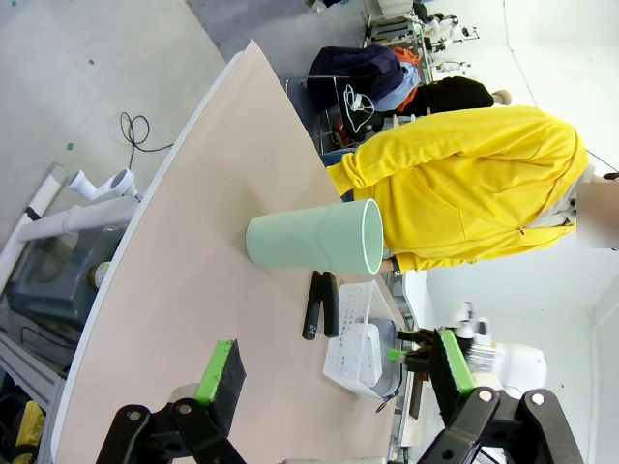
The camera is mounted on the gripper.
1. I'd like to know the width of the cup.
About 72 millimeters.
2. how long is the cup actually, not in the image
It's 175 millimeters long.
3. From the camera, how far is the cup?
Close to 378 millimeters.
